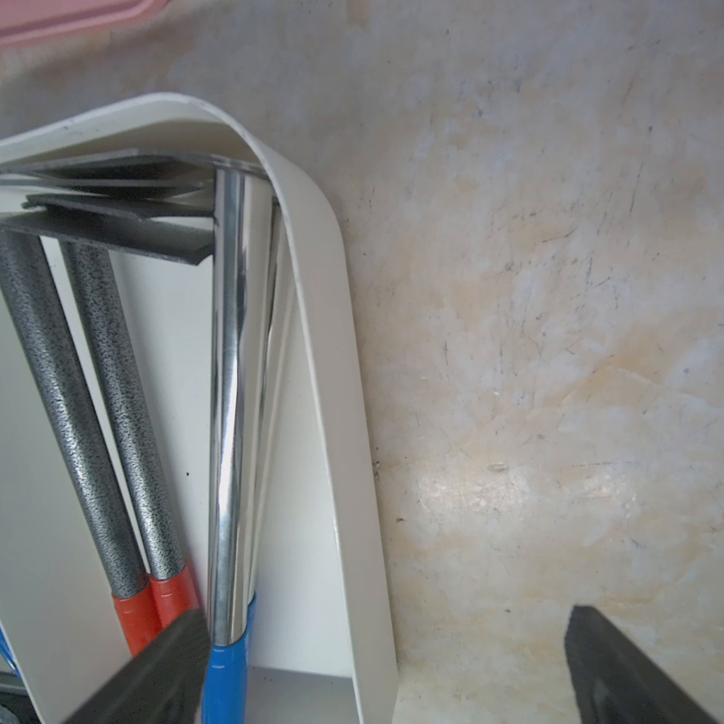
Along the hand's up/down axis, how far is the pink tray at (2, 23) from the gripper's pointing line? No need to be exact.
Estimate: 6 in up.
State the lateral offset of the pink tray with respect to the gripper tips. No need to be exact.
About 9 in left.
Along the approach direction, how far must the gripper still advance to reach the pink tray? No need to be exact.
9 in in the pointing direction.
